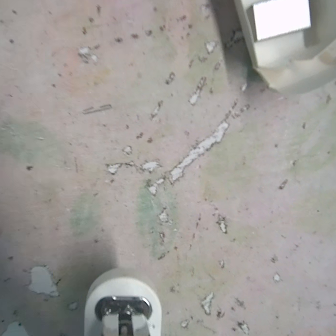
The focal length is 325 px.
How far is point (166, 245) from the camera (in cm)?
15.1
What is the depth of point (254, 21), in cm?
12.3
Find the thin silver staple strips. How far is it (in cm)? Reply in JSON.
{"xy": [280, 13], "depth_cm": 12.2}
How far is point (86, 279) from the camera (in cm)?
15.7
